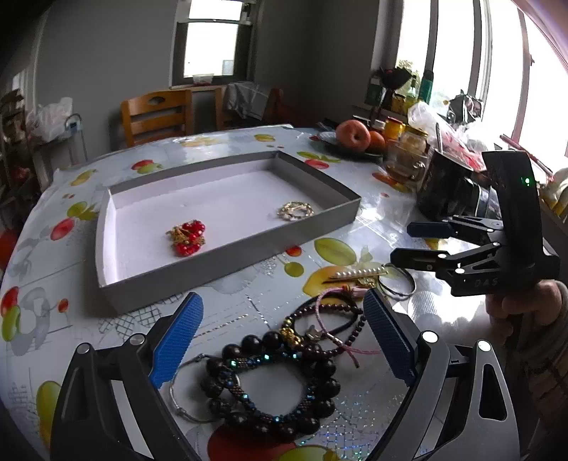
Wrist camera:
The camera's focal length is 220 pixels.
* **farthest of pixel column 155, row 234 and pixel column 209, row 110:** Pixel column 209, row 110.
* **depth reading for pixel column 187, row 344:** 0.088m.
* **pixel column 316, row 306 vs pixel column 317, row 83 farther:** Pixel column 317, row 83.
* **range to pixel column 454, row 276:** 0.120m.
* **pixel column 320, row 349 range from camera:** 0.136m.
